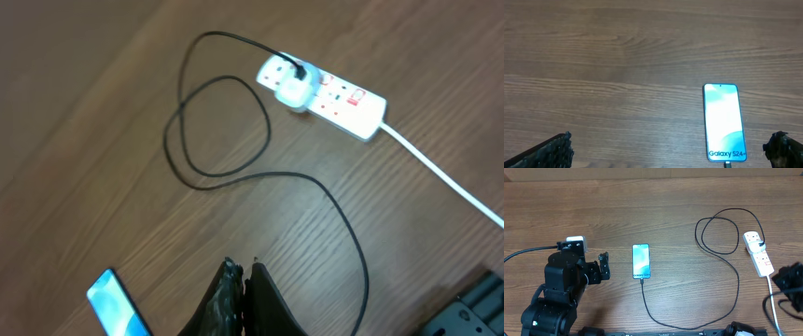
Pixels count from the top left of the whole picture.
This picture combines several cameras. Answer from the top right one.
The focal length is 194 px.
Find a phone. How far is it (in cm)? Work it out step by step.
Location: (724, 120)
Edge pixels: (722, 84), (727, 161)
Size in pixels = √((727 - 722)² + (161 - 84)²) = 77 px
Real size ≈ 15.5 cm
Depth = focal length × real size / size in pixels = 194 × 15.5 / 77 = 39.1 cm
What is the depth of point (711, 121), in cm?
39.4
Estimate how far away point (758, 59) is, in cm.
46.7
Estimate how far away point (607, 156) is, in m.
0.363
